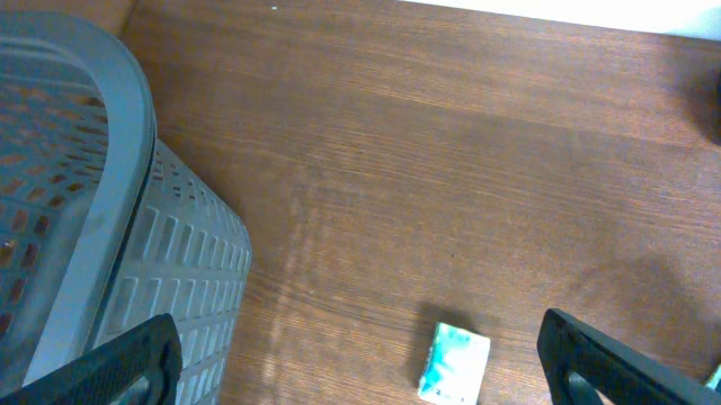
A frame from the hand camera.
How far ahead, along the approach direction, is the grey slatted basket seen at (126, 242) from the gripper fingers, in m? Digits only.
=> 0.060
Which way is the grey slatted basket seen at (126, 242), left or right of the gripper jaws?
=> left
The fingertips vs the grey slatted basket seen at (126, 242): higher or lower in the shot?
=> lower
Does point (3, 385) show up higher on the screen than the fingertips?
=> no
